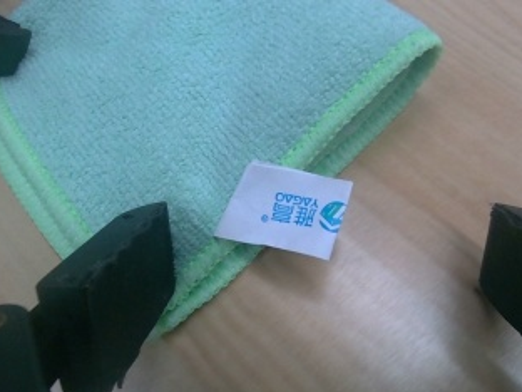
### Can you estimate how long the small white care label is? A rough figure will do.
0.03m.

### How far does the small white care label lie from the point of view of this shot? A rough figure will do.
0.09m.

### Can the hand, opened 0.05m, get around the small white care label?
Yes.

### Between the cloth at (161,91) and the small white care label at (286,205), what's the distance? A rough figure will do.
0.05m.

